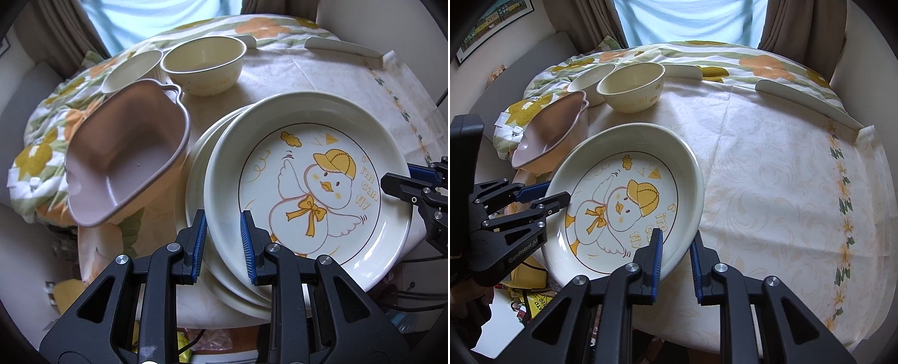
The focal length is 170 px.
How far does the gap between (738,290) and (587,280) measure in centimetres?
6.9

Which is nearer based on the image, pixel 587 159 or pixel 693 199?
pixel 693 199

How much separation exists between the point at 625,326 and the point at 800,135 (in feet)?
0.991

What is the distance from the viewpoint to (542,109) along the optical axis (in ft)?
0.754

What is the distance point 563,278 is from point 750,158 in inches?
9.38

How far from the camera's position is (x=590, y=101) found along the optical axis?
0.274m

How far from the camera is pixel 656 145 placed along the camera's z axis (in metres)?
0.160

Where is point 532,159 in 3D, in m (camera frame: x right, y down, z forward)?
(-0.187, -0.042, 0.168)

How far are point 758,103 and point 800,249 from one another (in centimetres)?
23.3

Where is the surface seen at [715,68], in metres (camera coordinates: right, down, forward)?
(0.185, -0.544, 0.601)

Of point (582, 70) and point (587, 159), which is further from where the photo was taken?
point (582, 70)

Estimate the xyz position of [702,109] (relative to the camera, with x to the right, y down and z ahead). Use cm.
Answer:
(4.3, -12.7, 24.4)

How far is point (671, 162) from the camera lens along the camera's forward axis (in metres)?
0.153

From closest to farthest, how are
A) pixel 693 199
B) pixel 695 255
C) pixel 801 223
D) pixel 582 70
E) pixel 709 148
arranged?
1. pixel 695 255
2. pixel 693 199
3. pixel 801 223
4. pixel 709 148
5. pixel 582 70

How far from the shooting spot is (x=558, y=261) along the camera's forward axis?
0.419ft

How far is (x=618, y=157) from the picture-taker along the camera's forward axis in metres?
0.181

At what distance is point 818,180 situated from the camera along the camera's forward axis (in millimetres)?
173

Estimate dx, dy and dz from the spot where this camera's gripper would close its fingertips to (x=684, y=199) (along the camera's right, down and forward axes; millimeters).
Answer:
(7, -30, 7)

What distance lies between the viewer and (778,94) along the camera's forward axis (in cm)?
23.4

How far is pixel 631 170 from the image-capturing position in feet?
0.559

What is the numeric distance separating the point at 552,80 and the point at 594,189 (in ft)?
3.454

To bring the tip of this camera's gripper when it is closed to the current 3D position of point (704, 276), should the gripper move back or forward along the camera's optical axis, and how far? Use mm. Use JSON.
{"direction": "back", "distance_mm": 55}

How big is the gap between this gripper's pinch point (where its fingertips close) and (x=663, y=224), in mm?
17

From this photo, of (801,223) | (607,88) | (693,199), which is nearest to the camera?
(693,199)

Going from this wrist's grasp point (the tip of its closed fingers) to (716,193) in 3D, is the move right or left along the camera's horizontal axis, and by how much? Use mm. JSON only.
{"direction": "right", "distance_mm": 45}

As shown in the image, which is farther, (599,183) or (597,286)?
(599,183)

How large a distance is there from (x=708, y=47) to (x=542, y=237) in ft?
3.595
